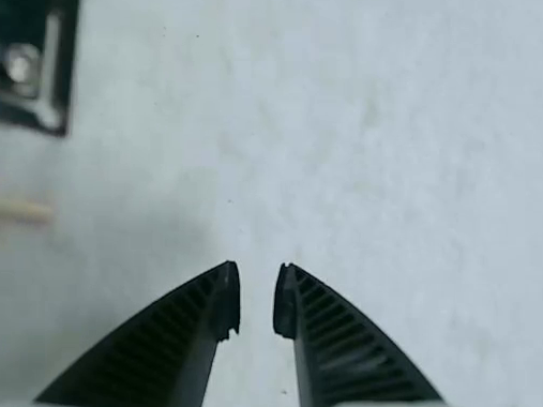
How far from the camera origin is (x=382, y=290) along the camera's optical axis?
0.541 ft

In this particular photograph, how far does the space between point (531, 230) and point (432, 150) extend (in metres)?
0.05

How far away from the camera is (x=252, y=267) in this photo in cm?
15.0

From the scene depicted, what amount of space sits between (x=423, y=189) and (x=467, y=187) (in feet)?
0.07

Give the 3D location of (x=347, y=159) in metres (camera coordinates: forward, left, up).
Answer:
(0.170, -0.027, 0.016)

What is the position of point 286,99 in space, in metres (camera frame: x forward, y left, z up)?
(0.166, -0.005, 0.036)

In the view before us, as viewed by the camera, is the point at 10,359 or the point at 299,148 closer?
the point at 10,359

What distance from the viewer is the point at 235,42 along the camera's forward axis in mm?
163

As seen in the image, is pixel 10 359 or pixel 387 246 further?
pixel 387 246

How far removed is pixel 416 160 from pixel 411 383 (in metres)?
0.11

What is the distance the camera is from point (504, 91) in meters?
0.20

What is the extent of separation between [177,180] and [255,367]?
61mm

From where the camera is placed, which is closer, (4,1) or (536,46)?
(4,1)

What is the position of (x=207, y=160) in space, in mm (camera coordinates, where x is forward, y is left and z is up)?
(152, 20, 14)

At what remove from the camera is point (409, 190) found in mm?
177

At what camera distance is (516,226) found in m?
0.19

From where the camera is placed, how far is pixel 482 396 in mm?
171

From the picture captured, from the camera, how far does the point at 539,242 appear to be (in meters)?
0.19

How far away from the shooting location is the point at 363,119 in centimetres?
17.6

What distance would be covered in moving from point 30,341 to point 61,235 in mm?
28

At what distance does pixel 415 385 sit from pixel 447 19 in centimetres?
16.2
